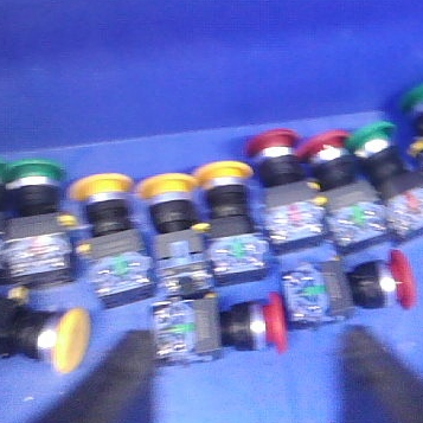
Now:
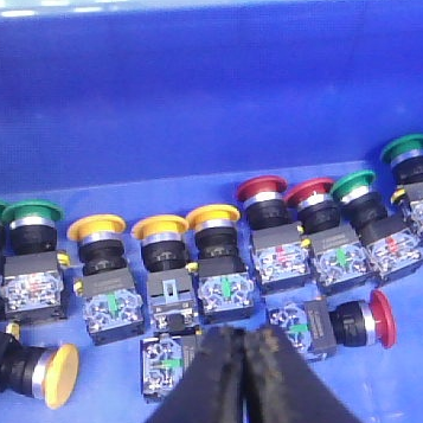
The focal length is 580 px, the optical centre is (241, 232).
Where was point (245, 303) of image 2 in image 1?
[259, 265]
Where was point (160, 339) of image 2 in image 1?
[172, 302]
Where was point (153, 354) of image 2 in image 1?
[165, 318]
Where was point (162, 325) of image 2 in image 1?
[173, 288]
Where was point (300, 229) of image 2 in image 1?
[314, 186]
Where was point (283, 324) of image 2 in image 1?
[298, 286]
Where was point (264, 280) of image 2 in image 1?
[278, 240]
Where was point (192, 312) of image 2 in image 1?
[203, 274]
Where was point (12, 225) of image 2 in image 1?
[14, 185]
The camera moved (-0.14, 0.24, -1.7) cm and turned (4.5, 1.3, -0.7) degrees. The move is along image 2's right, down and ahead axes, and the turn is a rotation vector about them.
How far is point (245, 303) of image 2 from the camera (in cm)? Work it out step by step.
In image 1: (259, 265)
Lens distortion: small
Corrected for the turn = (259, 265) rotated by (-4.5, -1.3, 0.7) degrees = (245, 311)
Parallax in y = 311 − 303 = 8 px, too small to triangulate
Depth by eye ≈ 37.0 cm
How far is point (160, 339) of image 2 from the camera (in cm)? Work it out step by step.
In image 1: (172, 302)
Lens distortion: small
Corrected for the turn = (172, 302) rotated by (-4.5, -1.3, 0.7) degrees = (157, 348)
Parallax in y = 348 − 339 = 9 px, too small to triangulate
Depth by eye ≈ 35.8 cm
